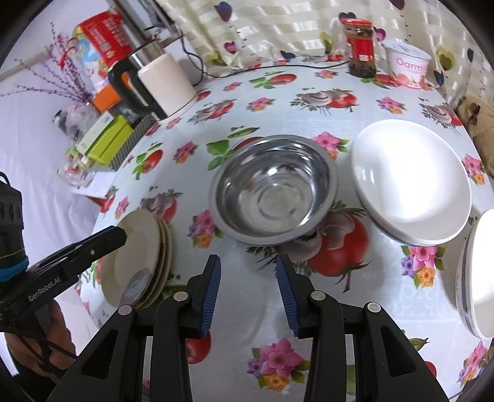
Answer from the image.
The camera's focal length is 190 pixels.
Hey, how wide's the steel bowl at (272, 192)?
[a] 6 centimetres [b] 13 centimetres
b
